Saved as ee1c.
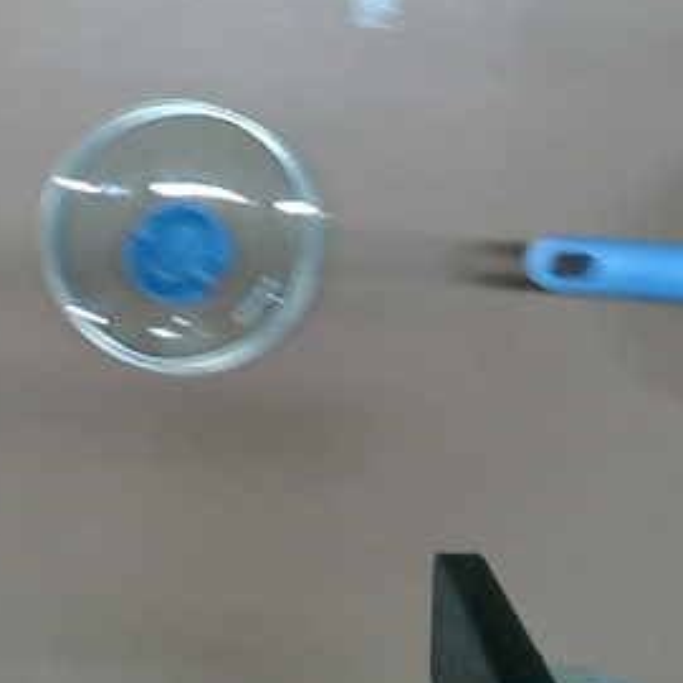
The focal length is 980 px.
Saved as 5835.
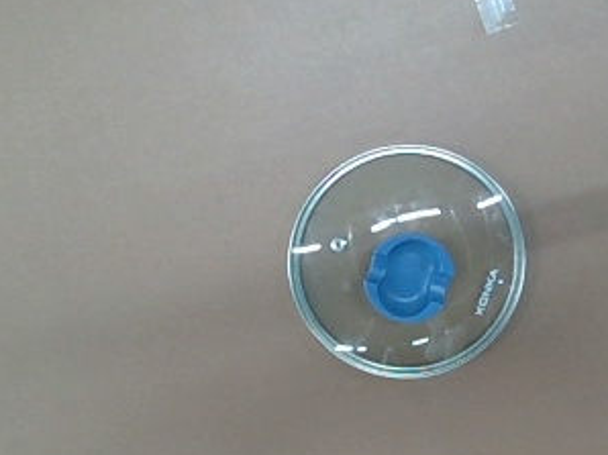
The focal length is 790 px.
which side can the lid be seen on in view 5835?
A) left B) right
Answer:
B) right
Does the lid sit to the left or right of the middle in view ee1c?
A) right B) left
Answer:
B) left
